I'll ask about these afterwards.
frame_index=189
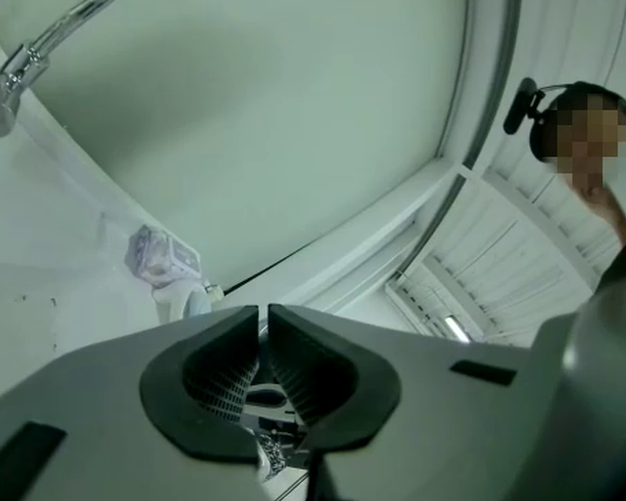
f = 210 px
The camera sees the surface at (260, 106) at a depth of 468 mm.
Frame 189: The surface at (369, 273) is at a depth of 2355 mm.
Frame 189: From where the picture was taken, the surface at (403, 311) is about 4313 mm away.
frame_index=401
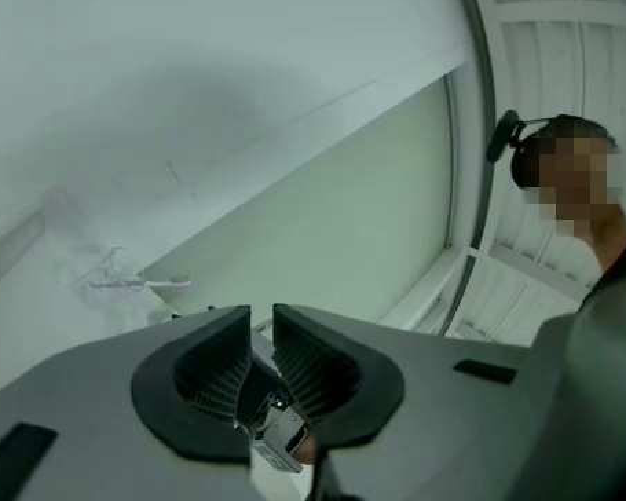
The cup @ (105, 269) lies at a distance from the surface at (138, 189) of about 152 mm.
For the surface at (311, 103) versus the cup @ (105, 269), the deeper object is the surface at (311, 103).
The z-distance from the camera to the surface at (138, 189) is 259 mm.
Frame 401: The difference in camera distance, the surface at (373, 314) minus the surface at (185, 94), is 1344 mm.
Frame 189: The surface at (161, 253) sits 297 mm from the camera.
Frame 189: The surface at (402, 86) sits 733 mm from the camera.
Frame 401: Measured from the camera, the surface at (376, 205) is 967 mm away.
